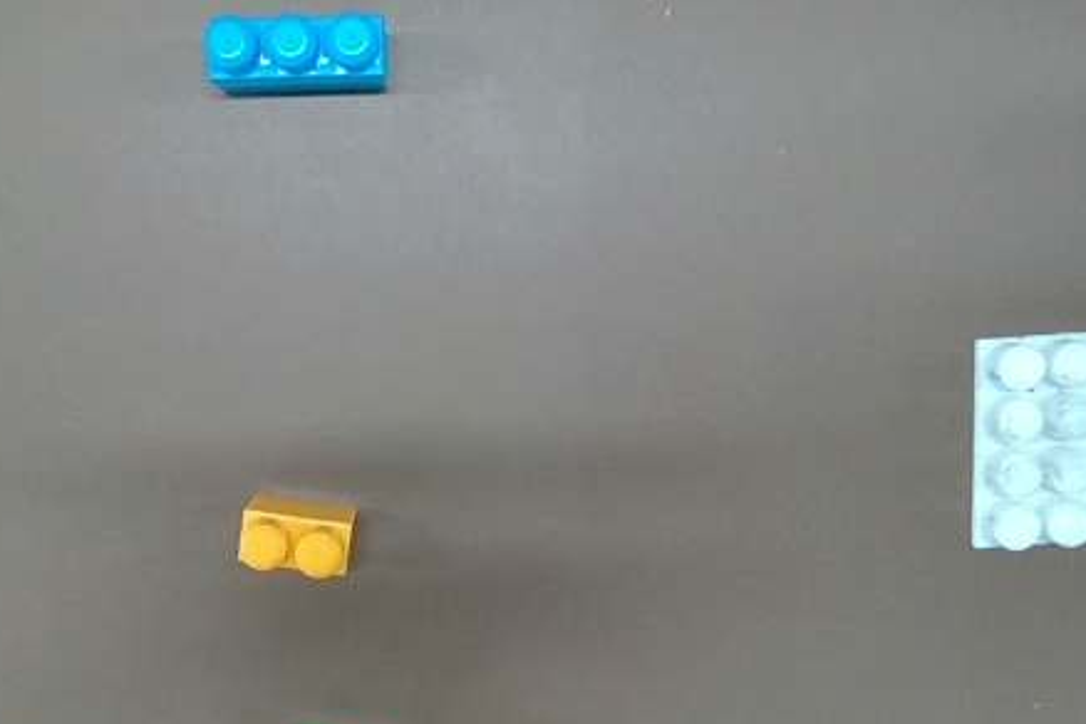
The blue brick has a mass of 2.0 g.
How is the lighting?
The lighting is soft and somewhat dim, with faint shadows on the surface.

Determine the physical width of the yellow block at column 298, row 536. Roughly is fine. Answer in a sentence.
A grasp on the yellow block at column 298, row 536 requires a jaw opening of about 4 cm.

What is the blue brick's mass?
The blue brick's mass is 2.0 g.

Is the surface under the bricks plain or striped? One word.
Plain

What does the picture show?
Three toy building bricks, one blue, one yellow-orange and one pale, lie spread out on a plain grey-brown surface.

